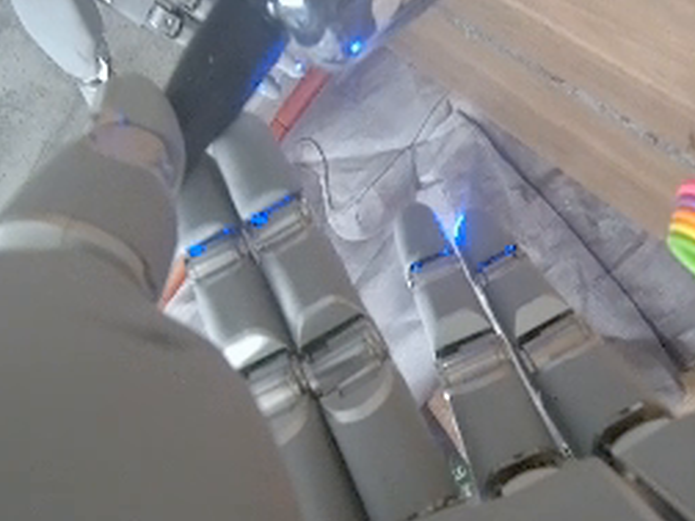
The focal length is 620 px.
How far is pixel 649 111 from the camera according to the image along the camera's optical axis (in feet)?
1.14

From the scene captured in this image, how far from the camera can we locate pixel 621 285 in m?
0.62

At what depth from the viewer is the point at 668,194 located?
451mm

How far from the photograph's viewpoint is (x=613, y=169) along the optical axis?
20.05 inches

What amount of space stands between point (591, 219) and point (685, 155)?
0.31 m

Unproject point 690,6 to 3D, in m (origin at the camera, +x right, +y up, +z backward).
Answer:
(0.129, 0.086, -0.232)

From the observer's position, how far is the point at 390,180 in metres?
0.81

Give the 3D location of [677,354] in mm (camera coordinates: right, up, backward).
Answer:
(323, -84, -567)

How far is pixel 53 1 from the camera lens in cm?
38.4

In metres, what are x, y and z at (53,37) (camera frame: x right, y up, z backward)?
(-0.167, 0.115, -0.399)

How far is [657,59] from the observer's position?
289 mm

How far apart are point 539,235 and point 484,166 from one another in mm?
109

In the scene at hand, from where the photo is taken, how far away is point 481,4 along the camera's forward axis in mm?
417

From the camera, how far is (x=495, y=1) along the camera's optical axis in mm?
392
